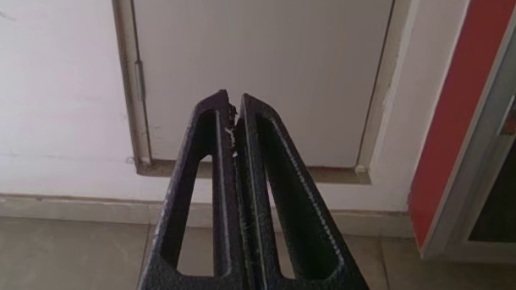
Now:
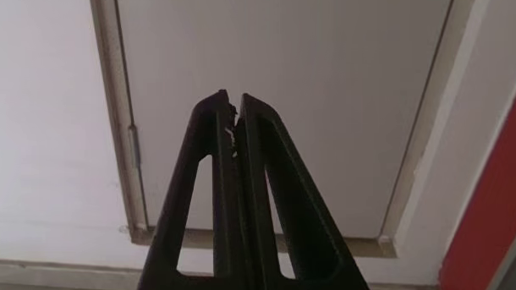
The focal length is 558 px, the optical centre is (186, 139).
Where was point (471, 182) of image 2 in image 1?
[431, 108]
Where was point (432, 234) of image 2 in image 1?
[401, 160]
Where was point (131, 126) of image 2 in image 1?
[137, 61]
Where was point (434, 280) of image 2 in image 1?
[404, 205]
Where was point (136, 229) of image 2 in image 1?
[141, 162]
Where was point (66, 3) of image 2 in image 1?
out of view
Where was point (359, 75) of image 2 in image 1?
[333, 11]
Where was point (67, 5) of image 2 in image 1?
out of view
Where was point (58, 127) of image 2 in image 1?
[74, 62]
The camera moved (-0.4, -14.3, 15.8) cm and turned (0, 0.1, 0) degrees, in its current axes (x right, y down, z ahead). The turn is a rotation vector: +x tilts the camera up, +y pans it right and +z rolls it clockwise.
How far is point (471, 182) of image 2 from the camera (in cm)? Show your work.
Match in image 1: (431, 108)
Lens distortion: small
With the camera's turn undone = (431, 108) rotated by (0, -0.1, 0) degrees = (430, 108)
Parallax in y = 108 - 182 = -74 px
Pixels from centre = 108 - 139 = -31 px
Depth = (focal length × move down - pixels from centre × move ahead) / parallax = (558 × (-14.3) - (-31) × 15.8) / (-74) = (-7979.4 - (-489.8)) / (-74) = -7489.6 / (-74) = 101.2 cm
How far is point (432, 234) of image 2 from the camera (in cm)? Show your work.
Match in image 1: (401, 160)
Lens distortion: small
With the camera's turn undone = (401, 160) rotated by (0, -0.1, 0) degrees = (400, 160)
Parallax in y = 160 - 234 = -74 px
Pixels from centre = 160 - 139 = 21 px
Depth = (focal length × move down - pixels from centre × move ahead) / parallax = (558 × (-14.3) - 21 × 15.8) / (-74) = (-7979.4 - 331.8) / (-74) = -8311.2 / (-74) = 112.3 cm
